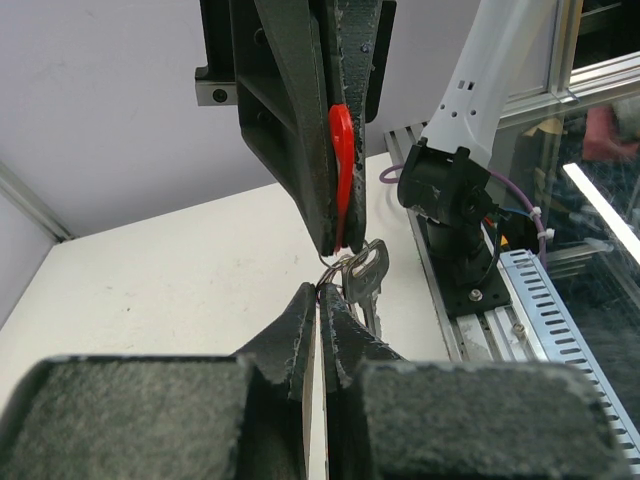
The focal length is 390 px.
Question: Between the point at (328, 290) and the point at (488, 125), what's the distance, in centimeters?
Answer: about 32.1cm

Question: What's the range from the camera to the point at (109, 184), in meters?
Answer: about 0.771m

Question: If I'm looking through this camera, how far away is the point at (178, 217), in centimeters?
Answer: about 72.7cm

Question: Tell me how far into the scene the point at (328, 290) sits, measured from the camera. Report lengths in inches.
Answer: about 5.2in

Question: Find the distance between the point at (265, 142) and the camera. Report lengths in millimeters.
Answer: about 156mm

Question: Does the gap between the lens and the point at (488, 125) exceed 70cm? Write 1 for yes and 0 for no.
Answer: 0

